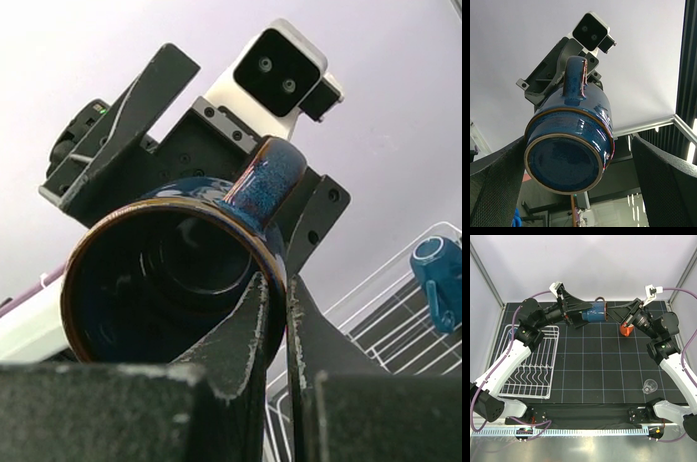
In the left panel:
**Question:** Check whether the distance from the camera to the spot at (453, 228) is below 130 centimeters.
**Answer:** yes

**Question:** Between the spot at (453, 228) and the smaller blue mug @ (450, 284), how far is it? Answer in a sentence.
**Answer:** Going straight from the smaller blue mug @ (450, 284) to the spot at (453, 228) covers 27 centimeters.

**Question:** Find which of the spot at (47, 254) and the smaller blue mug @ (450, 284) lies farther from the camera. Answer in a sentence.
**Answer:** Looking at the spot at (47, 254) and the smaller blue mug @ (450, 284), the one further back is the spot at (47, 254).

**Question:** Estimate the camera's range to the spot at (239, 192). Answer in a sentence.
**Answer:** The spot at (239, 192) appears at a camera distance of 15 centimeters.

